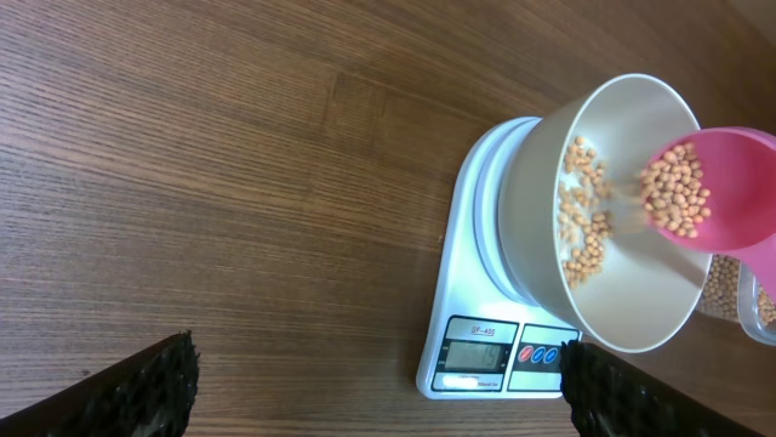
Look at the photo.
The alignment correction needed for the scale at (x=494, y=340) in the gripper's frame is 7.8cm to the right and 13.6cm down.
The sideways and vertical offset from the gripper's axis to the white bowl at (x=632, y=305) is 17.4cm to the right and 10.4cm down.
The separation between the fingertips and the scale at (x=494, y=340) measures 21.7cm.
